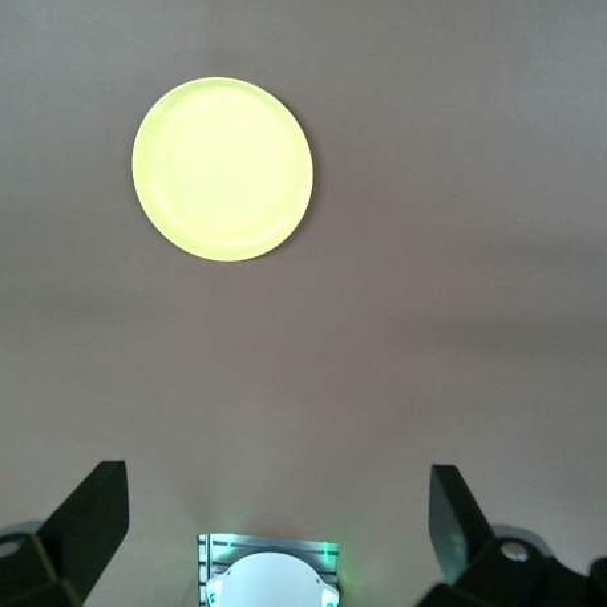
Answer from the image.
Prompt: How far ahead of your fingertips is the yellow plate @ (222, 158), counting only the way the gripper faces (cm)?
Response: 39.4 centimetres

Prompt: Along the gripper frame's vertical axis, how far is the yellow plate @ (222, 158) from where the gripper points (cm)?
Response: Up by 15.3 centimetres

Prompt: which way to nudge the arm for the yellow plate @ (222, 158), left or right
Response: Left

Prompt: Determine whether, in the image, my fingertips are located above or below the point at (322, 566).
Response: Above

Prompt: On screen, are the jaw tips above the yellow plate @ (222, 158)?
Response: No

